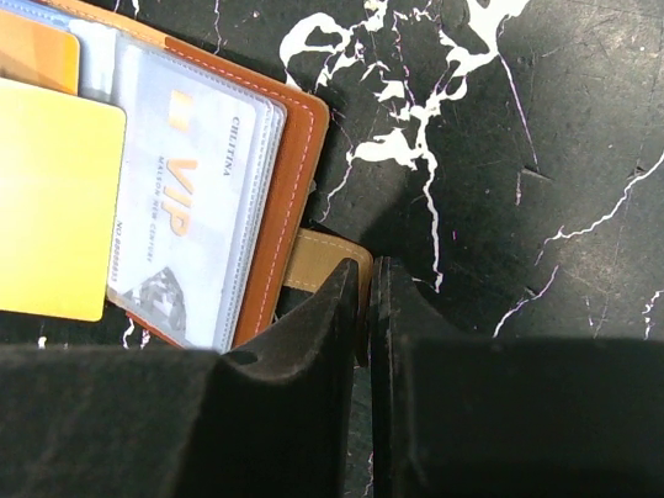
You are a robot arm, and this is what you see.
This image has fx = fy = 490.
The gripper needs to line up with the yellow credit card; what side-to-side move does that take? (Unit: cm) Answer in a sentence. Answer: To line the gripper up with the yellow credit card, it needs to move 11 cm to the left.
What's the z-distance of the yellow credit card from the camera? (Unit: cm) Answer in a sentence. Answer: Along the camera's viewing axis, the yellow credit card is 16 cm out.
